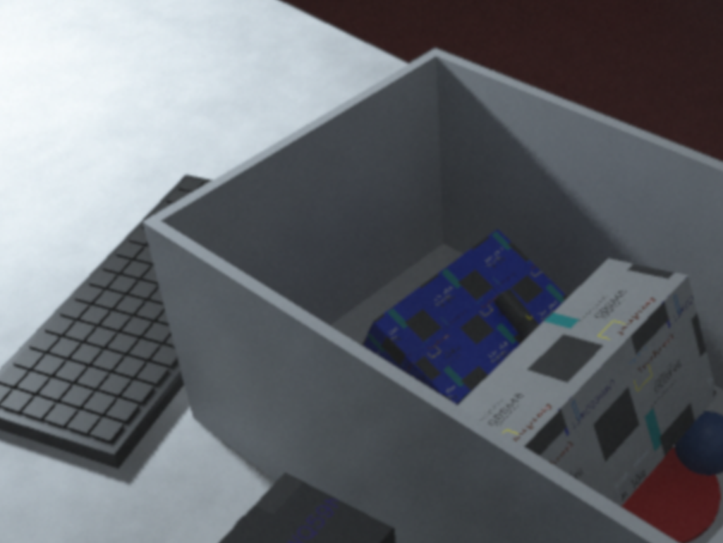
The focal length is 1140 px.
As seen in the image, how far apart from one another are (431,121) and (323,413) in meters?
0.282

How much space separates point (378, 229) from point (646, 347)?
10.17 inches

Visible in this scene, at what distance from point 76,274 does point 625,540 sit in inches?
22.33

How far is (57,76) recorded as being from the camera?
1176 mm

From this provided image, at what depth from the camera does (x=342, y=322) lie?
845 mm

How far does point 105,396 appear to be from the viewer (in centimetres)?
78.4

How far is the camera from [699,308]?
0.740 metres

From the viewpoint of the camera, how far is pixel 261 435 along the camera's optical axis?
0.713 meters

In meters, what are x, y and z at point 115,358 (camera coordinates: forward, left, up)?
(0.813, 0.176, -0.062)

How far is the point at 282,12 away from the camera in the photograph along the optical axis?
1246 millimetres

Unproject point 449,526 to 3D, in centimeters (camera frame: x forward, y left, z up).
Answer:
(59.4, -4.6, -13.5)

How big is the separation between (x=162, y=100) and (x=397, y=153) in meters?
0.386

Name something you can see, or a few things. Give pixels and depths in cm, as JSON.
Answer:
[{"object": "box", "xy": [462, 318], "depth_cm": 73.1}, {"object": "ball", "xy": [710, 445], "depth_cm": 67.7}]

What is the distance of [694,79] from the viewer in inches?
102.55

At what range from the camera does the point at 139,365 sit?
805 mm
